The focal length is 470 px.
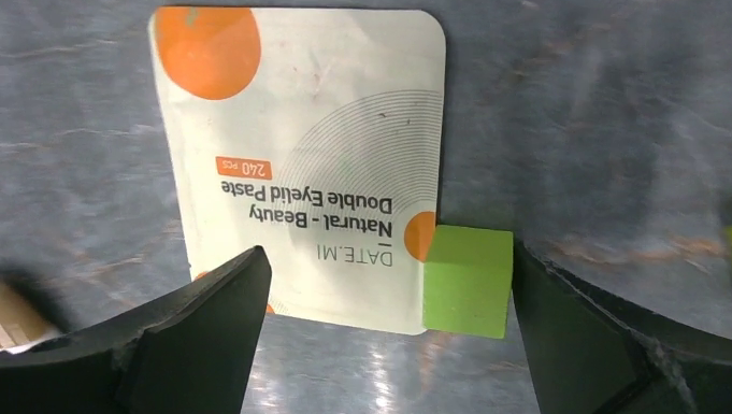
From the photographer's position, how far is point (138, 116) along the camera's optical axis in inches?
6.78

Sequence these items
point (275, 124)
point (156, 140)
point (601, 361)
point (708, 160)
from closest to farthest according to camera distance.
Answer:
point (601, 361), point (708, 160), point (275, 124), point (156, 140)

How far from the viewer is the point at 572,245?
0.143m

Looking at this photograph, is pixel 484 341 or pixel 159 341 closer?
pixel 159 341

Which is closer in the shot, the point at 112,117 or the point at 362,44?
the point at 362,44

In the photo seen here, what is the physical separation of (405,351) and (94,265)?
142mm

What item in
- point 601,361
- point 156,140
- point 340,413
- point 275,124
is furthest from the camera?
point 340,413

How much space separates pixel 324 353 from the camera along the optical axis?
19.2 centimetres

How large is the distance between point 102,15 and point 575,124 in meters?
0.156

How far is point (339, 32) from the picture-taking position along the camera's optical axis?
0.137 m

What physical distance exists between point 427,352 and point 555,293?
0.082m

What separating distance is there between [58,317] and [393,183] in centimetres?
19.1

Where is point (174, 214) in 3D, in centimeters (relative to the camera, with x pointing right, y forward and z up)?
(-7.4, 18.6, -0.3)

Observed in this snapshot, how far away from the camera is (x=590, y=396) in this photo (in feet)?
0.284

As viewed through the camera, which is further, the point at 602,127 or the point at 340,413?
the point at 340,413

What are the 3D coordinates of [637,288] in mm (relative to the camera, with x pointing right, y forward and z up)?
(86, 142, -26)

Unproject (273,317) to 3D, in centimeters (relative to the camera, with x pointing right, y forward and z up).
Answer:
(-3.7, 19.2, -4.5)

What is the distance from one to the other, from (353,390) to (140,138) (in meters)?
0.131

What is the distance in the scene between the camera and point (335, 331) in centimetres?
18.6

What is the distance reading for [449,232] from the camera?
5.82 inches

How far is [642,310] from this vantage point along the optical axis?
8.9 centimetres

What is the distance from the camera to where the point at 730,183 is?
4.81 inches

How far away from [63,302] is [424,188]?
0.189 meters
